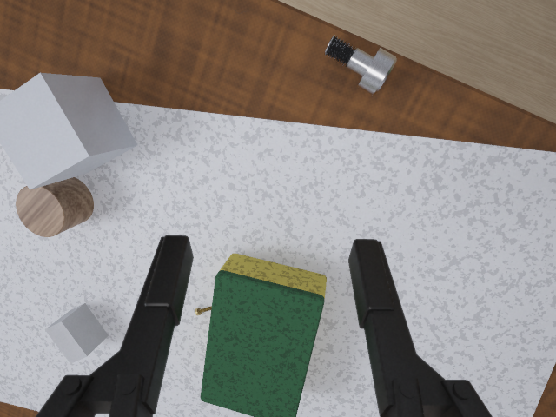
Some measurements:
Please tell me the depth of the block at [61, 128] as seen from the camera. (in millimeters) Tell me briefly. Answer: It's roughly 199 mm from the lens.
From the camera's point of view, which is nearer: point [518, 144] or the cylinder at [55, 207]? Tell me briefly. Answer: Point [518, 144], it seems.
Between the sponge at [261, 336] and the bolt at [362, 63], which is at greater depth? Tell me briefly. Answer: I'd go with the sponge.
